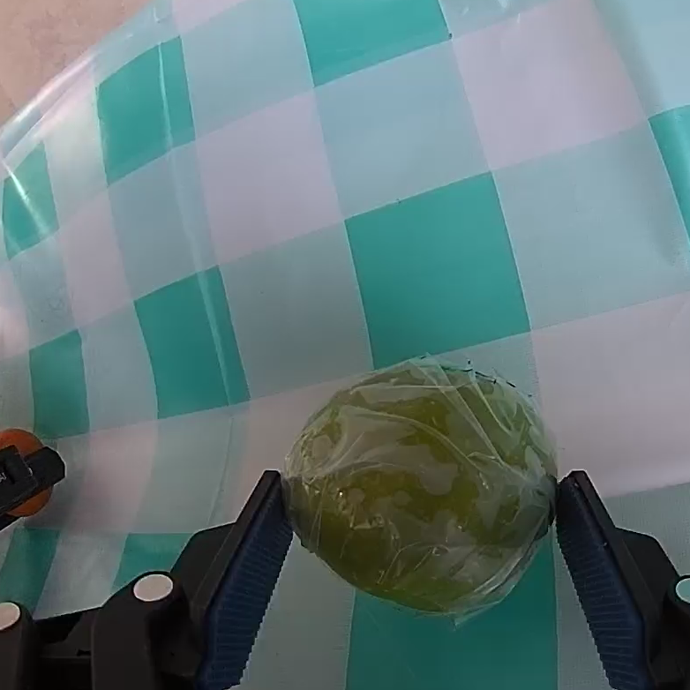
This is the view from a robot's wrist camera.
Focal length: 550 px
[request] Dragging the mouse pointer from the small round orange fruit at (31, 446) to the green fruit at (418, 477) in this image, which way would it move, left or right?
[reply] right
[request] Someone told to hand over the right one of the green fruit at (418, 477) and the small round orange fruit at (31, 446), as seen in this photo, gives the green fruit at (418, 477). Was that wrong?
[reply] no
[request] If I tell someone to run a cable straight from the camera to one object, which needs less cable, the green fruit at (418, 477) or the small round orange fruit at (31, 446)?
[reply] the green fruit
